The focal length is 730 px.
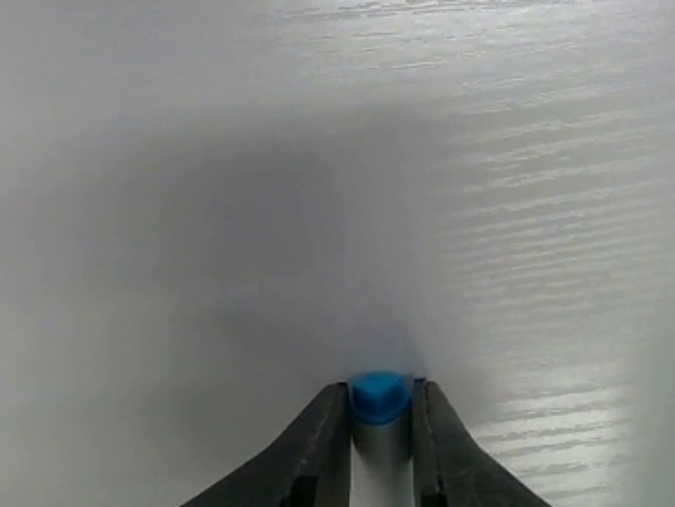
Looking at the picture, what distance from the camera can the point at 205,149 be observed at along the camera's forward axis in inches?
5.53

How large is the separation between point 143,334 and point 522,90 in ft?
0.290

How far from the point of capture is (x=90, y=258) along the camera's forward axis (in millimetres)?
146

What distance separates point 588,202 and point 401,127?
0.129 ft

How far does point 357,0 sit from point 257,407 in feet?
0.269

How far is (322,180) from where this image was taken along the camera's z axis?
0.462ft

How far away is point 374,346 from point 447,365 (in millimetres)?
16

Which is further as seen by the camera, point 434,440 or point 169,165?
point 169,165

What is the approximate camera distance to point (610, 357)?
5.75 inches

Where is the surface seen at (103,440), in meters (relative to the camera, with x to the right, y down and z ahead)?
(-0.049, 0.039, 0.155)

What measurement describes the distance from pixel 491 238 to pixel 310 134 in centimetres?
4.0

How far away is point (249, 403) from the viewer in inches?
5.96

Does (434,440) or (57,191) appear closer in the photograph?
(434,440)

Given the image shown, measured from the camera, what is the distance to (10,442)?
0.511ft

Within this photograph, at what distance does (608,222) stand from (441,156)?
1.41 inches

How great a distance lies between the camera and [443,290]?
5.68 inches

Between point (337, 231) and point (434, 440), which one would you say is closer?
point (434, 440)

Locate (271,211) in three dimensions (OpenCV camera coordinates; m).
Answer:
(-0.012, -0.008, 0.142)

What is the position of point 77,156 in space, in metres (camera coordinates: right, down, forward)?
(-0.048, -0.018, 0.142)

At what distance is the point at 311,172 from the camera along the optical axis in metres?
0.140

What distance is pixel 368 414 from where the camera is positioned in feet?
0.473
